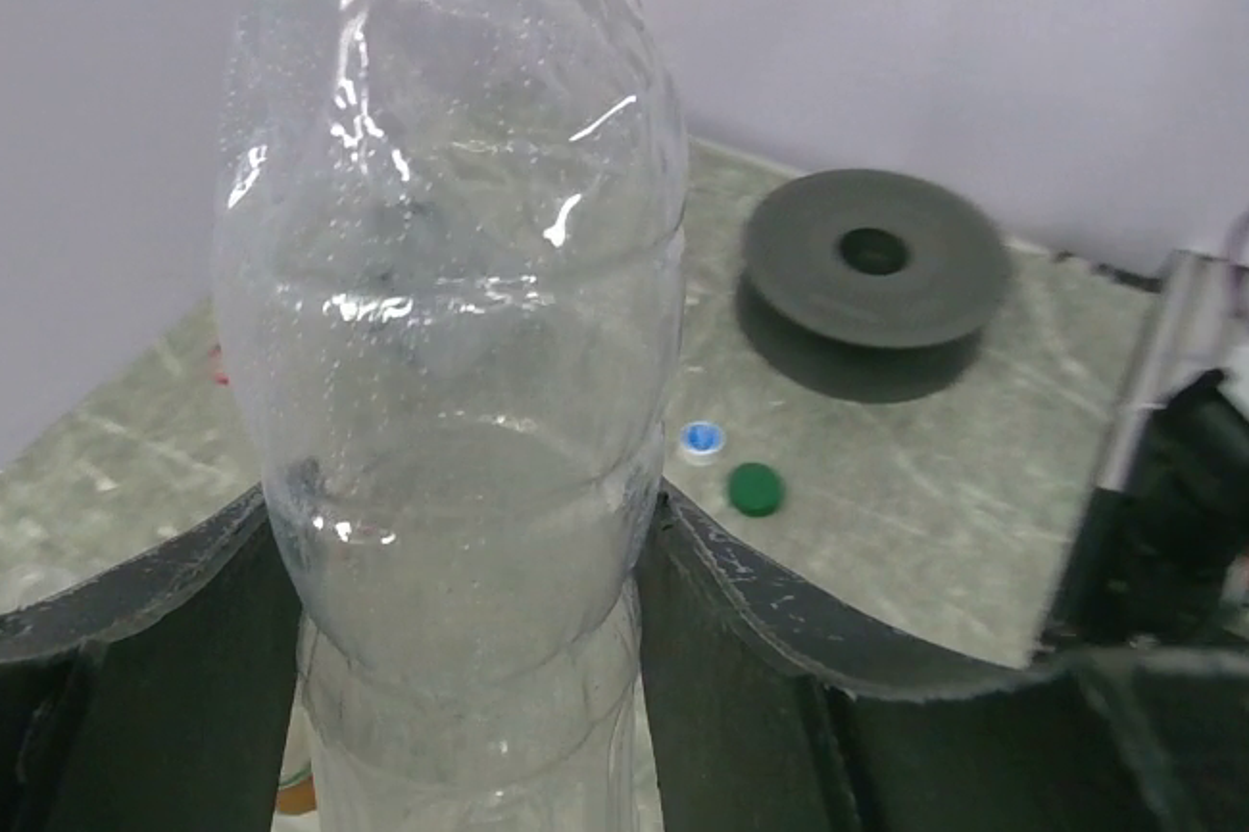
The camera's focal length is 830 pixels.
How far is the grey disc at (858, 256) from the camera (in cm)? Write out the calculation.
True size ≈ 19.3 cm
Edges: (744, 242), (1009, 275)
Size in the image = √((1009 - 744)² + (275 - 242)²) = 267 px
Depth = focal length × true size / size in the image = 830 × 19.3 / 267 = 60.0 cm
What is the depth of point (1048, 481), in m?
0.576
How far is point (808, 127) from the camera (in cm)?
81.9
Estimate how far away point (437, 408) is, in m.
0.123
